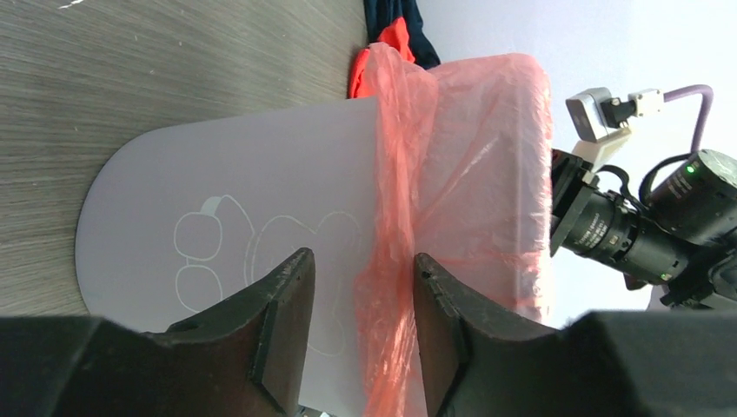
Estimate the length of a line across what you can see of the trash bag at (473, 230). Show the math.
Actual size ≈ 6.3 cm
Edges: (375, 230), (548, 230)
Size in the image = 548 - 375 = 173 px
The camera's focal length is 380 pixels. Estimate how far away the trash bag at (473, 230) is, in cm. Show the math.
Depth = focal length × actual size / size in the image = 380 × 6.3 / 173 = 13.8 cm
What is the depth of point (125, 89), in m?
0.268
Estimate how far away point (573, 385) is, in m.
0.040
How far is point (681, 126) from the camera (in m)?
0.703
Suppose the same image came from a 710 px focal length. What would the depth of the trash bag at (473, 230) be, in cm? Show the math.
Depth = focal length × actual size / size in the image = 710 × 6.3 / 173 = 25.9 cm
